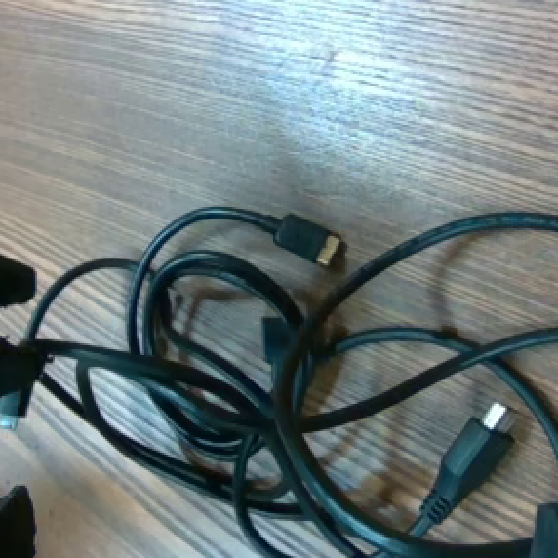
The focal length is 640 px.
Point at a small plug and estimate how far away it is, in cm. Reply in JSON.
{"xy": [301, 235], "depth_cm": 26.5}
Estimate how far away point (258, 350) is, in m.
0.295
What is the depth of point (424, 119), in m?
0.241
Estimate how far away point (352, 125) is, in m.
0.258
